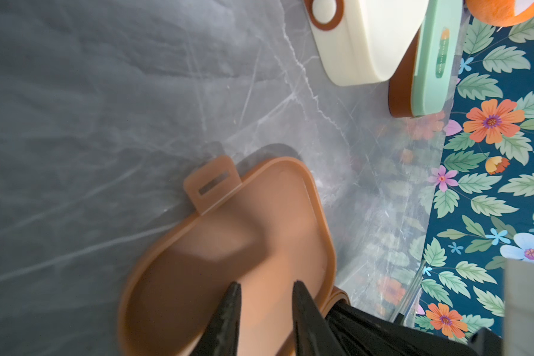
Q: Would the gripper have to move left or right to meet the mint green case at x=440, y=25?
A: Right
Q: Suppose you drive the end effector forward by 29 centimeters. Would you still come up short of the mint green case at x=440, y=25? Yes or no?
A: No
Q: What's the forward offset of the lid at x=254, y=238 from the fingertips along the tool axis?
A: 1.3 centimeters
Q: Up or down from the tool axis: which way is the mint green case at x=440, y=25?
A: Up
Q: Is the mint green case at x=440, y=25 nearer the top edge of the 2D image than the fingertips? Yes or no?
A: Yes
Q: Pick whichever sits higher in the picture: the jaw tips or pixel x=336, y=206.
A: Pixel x=336, y=206
